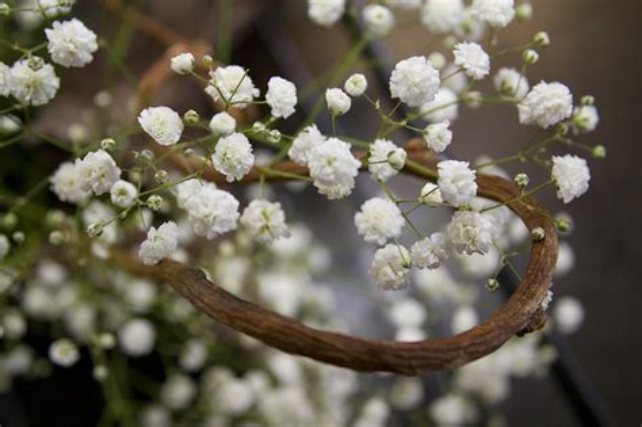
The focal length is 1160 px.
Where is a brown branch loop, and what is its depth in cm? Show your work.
Pixel: (381, 350)
Edges: (121, 265), (547, 289)
Span in pixels = √((547 − 121)² + (289 − 265)²) = 427 px
True span ≈ 6.4 cm
Distance = focal length × true span / span in pixels = 1160 × 6.4 / 427 = 17.4 cm
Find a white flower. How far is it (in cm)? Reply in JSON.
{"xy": [333, 168], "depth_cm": 17.3}
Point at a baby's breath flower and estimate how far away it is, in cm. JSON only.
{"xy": [71, 44], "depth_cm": 19.0}
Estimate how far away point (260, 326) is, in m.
0.18
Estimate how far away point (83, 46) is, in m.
0.19
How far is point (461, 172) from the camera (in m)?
0.18
